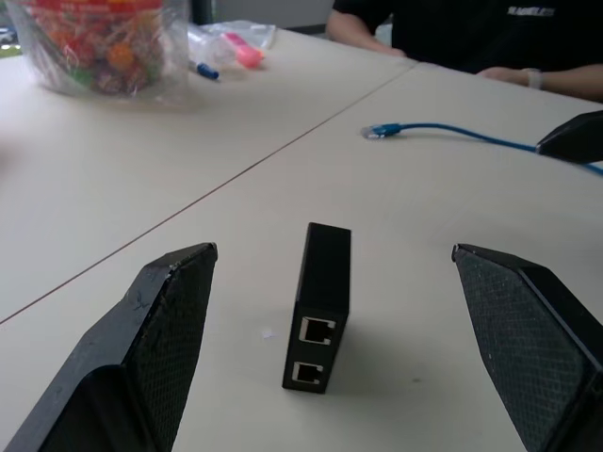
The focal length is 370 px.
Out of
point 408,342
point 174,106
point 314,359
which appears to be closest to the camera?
point 314,359

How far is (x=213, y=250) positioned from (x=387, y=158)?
256mm

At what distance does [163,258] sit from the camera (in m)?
0.082

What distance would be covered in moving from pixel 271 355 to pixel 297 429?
0.033m

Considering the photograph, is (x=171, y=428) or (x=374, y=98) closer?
(x=171, y=428)

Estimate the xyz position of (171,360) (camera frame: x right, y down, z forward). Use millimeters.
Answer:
(-24, 25, 70)

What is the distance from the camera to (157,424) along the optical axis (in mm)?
65

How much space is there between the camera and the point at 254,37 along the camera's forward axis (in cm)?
63.2

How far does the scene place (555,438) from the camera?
61mm

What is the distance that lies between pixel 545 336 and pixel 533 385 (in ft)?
0.033

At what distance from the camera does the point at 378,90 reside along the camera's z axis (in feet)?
1.593

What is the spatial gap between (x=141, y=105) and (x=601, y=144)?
14.76 inches

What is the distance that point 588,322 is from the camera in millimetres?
61

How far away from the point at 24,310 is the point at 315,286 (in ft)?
0.477

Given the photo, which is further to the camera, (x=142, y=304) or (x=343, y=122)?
(x=343, y=122)

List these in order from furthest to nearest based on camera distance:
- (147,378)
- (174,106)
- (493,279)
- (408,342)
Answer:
(174,106) → (408,342) → (493,279) → (147,378)

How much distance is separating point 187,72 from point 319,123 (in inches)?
6.35

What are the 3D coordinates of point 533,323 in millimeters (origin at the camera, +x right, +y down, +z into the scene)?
(43, 18, 68)

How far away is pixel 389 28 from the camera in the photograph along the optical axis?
2.841 feet

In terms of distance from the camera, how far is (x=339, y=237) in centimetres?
15.4

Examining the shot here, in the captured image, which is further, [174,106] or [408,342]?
[174,106]

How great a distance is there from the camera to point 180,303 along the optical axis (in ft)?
0.245

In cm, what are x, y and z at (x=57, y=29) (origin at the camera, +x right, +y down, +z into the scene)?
(-21.8, -17.8, 33.1)
